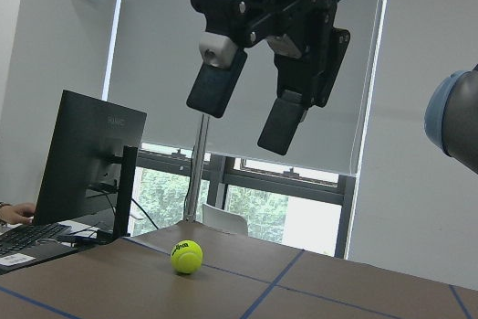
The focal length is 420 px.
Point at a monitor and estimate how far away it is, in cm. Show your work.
Pixel: (88, 177)
Opposite edges: (81, 216), (105, 101)
Apparent size = sqrt((105 - 81)^2 + (216 - 101)^2) = 117 px
Physical size ≈ 31.1 cm
Depth = focal length * physical size / apparent size = 420 * 31.1 / 117 = 111.6 cm
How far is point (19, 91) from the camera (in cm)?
213.7
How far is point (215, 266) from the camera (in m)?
0.97
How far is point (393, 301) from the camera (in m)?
0.92
